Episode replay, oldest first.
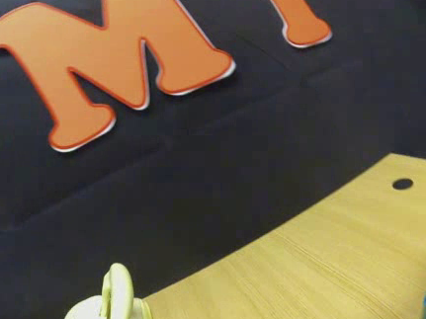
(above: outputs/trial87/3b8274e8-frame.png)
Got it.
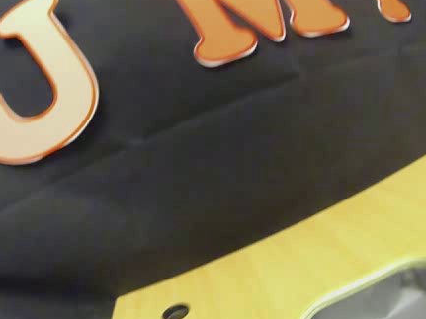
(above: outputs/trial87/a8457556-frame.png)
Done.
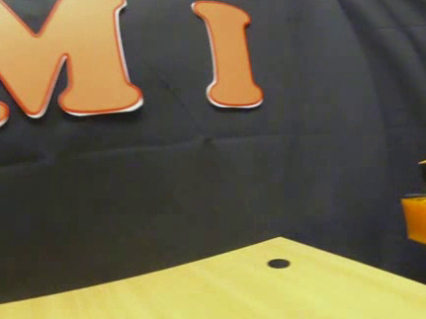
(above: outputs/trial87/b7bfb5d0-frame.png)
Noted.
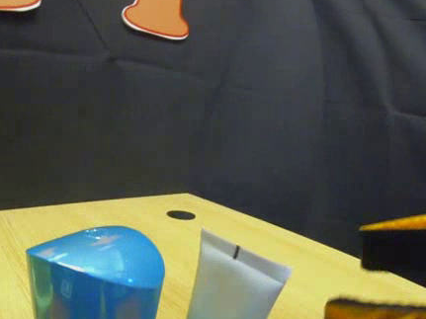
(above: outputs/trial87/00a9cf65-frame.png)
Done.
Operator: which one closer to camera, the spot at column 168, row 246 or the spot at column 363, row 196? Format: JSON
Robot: {"result": "spot at column 168, row 246"}
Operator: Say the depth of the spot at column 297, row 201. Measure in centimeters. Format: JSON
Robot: {"result_cm": 93.2}
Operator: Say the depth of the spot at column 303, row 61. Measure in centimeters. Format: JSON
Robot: {"result_cm": 88.0}
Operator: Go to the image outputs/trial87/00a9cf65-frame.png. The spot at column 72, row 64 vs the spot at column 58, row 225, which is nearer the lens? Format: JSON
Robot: {"result": "spot at column 58, row 225"}
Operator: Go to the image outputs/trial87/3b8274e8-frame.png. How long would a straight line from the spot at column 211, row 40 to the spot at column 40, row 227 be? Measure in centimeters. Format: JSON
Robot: {"result_cm": 47.5}
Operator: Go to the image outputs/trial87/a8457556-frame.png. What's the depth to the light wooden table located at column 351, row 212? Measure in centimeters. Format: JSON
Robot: {"result_cm": 66.9}
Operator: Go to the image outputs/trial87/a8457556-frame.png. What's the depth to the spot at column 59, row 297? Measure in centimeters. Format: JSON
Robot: {"result_cm": 57.9}
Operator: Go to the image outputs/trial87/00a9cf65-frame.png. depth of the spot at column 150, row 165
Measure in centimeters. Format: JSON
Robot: {"result_cm": 66.8}
